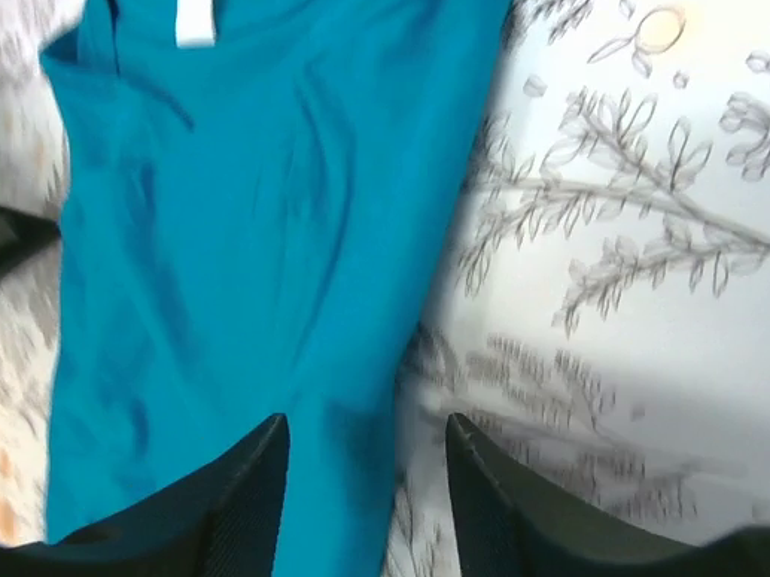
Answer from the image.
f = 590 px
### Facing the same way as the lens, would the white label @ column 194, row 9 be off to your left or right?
left

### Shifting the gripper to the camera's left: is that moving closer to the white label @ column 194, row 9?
yes

